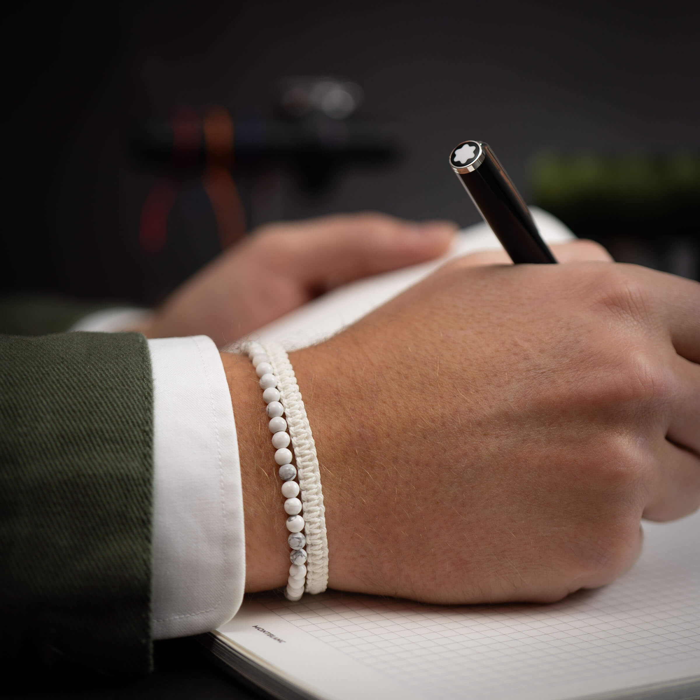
Operator: Check the length of the cream woven macrame bracelet at pixel <303, 467>. Round it.
Robot: 7cm.
Operator: please estimate depth for the cream woven macrame bracelet at pixel <303, 467>
Round it.
Robot: 27cm.
Operator: Find the distance between the white dress shirt cuff at pixel <194, 491> and the camera. Round it.
Robot: 26cm.
